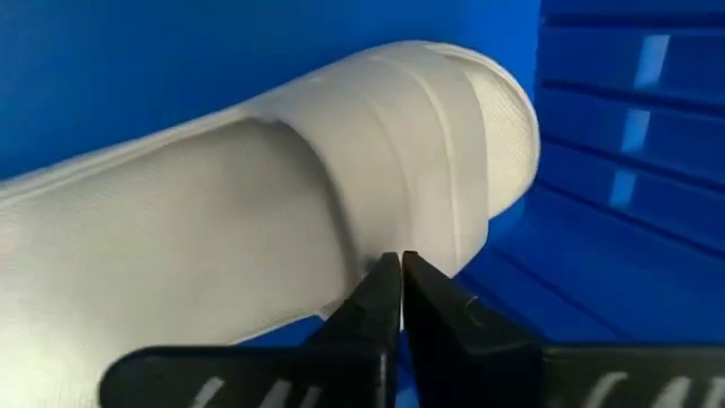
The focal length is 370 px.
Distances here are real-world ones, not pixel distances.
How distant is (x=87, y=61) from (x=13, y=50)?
0.017 m

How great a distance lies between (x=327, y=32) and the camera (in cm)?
14.3

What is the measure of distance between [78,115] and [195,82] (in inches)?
1.46

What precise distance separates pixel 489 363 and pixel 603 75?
179mm

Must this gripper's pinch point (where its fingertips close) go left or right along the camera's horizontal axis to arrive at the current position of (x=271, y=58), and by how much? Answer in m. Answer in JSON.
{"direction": "left", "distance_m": 0.047}

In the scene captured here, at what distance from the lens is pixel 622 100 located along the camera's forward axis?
0.171 metres

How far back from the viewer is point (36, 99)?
0.111m

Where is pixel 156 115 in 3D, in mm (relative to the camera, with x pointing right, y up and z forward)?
(-73, 31, 126)

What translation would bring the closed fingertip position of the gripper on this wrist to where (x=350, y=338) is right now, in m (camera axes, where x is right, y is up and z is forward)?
(-0.014, -0.003, -0.049)

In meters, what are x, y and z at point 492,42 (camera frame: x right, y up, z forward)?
(0.061, 0.080, 0.182)

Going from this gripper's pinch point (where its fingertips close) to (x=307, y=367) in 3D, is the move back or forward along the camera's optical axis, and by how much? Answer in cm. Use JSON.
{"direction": "back", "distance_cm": 7.3}

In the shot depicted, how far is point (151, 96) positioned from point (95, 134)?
2.1 cm

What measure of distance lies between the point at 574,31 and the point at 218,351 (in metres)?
0.207

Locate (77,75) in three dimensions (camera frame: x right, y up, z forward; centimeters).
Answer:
(-9.1, 4.0, 11.4)

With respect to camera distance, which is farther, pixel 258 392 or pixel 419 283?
pixel 419 283

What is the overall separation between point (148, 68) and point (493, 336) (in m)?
0.130

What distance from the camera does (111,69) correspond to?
0.383 ft

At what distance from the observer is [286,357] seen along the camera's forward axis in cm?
3.5

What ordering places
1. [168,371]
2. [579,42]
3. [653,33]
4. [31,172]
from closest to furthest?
[168,371], [31,172], [653,33], [579,42]

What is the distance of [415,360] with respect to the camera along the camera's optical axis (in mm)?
88

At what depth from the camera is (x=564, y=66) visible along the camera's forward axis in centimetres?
18.8

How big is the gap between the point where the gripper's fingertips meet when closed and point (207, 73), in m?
0.095

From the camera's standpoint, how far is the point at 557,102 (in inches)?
7.80

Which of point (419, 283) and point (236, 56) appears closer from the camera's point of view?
point (419, 283)

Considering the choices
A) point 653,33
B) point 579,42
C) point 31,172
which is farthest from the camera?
point 579,42

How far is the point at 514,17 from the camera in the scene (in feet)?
0.603

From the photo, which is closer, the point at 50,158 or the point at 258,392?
the point at 258,392
